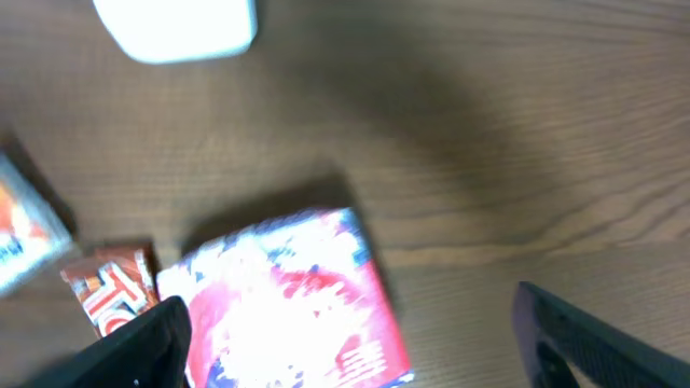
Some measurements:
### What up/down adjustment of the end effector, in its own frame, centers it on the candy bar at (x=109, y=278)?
down 2.9 inches

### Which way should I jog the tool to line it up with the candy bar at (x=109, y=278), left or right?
left

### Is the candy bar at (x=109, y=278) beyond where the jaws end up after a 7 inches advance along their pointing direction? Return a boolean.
false

